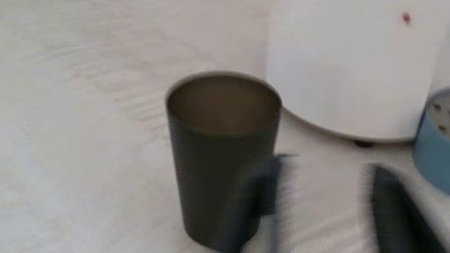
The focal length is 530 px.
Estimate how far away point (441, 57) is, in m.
0.451
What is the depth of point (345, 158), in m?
0.522
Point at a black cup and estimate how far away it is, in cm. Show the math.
Pixel: (222, 102)
Edge pixels: (174, 165), (272, 152)
Apparent size = √((272 - 174)² + (165 - 152)²) = 99 px
Physical size ≈ 6.9 cm
Distance from the camera = focal length × physical size / apparent size = 530 × 6.9 / 99 = 36.9 cm
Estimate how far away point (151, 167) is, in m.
0.487
